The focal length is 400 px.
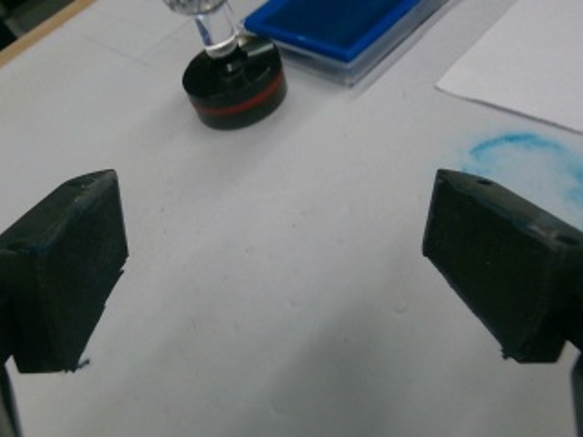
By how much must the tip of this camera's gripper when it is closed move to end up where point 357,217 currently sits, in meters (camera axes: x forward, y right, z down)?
(0.052, 0.031, 0.004)

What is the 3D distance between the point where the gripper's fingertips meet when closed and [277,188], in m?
0.070

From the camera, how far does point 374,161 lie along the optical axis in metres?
0.174

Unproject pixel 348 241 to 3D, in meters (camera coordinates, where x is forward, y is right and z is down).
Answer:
(0.154, 0.022, 0.009)

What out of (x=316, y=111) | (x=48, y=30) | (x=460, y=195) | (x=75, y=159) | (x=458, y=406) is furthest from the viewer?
(x=48, y=30)

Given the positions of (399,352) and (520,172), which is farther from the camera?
(520,172)

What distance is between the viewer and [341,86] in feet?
0.677

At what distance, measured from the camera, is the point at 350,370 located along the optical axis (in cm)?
12.7

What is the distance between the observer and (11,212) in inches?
8.19

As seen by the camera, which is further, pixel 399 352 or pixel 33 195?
pixel 33 195

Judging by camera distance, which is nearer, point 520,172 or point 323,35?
point 520,172

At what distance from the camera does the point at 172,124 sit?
0.221 m

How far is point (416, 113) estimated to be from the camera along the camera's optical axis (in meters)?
0.185

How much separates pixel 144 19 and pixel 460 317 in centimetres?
31.5

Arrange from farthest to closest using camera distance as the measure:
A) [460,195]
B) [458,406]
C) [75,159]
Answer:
[75,159], [458,406], [460,195]

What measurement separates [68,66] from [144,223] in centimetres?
19.6

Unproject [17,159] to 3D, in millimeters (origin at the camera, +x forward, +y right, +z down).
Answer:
(237, -175, -38)

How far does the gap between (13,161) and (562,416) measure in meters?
0.293

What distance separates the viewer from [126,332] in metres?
0.150

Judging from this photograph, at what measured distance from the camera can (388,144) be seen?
177mm

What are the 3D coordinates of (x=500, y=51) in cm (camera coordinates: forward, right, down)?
(19.6, 9.8, -7.9)

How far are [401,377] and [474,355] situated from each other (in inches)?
0.89

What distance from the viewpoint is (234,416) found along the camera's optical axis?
0.126 m

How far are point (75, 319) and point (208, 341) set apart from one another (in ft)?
0.244

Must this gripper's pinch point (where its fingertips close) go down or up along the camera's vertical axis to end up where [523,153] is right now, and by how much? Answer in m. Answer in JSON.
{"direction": "up", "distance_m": 0.020}

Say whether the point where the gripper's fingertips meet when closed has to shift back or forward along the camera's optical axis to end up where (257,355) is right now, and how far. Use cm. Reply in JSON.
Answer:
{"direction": "forward", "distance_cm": 2.8}
